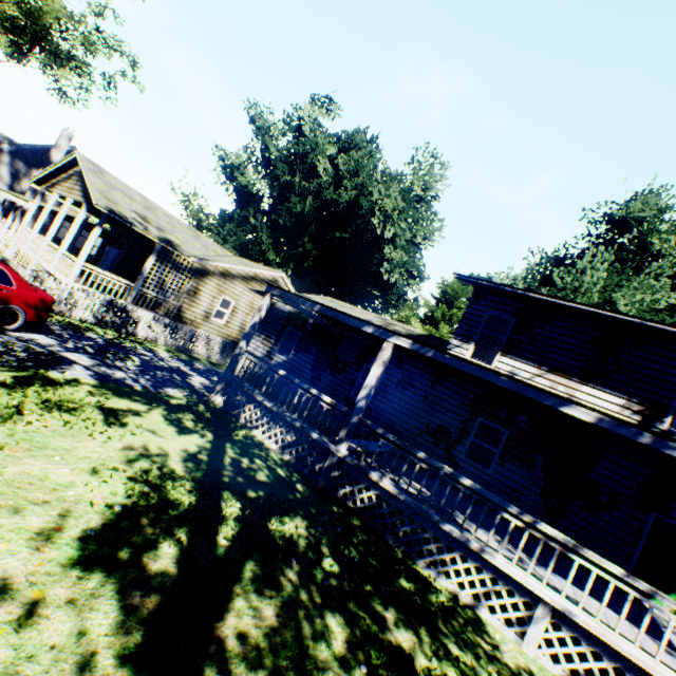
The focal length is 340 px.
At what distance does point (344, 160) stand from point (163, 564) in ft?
148

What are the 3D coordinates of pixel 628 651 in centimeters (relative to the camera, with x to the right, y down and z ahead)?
(457, 492, 531)

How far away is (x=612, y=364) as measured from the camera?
10.6m

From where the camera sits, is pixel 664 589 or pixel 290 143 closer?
pixel 664 589

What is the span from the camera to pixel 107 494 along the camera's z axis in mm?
4773

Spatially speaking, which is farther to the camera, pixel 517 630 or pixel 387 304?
pixel 387 304

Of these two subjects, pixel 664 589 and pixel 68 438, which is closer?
pixel 68 438

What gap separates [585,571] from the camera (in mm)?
9039

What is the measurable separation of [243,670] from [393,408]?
10737 millimetres

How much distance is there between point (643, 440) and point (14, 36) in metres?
45.9

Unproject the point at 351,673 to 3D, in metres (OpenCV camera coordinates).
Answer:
(0.15, 3.84, 3.87)

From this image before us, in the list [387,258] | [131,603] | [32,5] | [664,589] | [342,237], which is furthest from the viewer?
[342,237]

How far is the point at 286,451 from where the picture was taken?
9617 millimetres

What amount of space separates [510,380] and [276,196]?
5132cm

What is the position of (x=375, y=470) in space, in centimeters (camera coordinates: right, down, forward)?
(92, 324, 827)

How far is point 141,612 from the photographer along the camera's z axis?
134 inches

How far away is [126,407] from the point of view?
25.7ft

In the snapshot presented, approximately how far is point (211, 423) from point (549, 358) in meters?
11.0

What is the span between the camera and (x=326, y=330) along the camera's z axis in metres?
16.3

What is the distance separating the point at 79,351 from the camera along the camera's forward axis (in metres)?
10.0

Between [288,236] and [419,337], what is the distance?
39312 millimetres

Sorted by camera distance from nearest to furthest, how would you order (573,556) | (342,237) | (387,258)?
(573,556), (387,258), (342,237)

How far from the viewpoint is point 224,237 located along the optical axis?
52.8m
